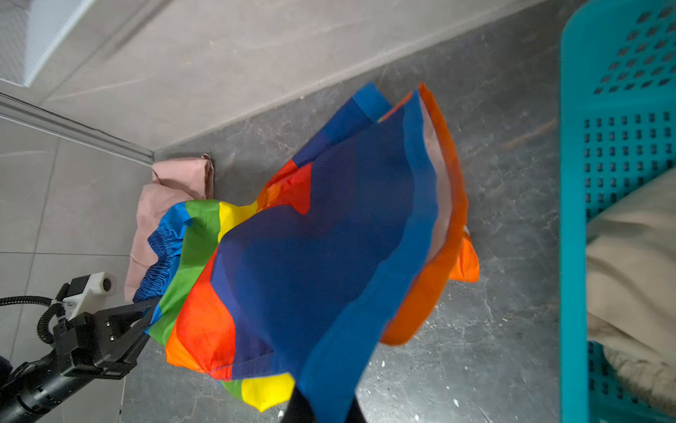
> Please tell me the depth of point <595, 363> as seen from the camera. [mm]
It's about 223mm away.
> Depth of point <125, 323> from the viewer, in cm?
About 32.7cm.
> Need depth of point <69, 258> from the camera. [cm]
57.9cm from the camera.
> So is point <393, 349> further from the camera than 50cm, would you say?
No.
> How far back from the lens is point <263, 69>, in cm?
42.6cm.
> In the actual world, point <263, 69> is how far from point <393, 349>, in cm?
Just about 46.8cm.
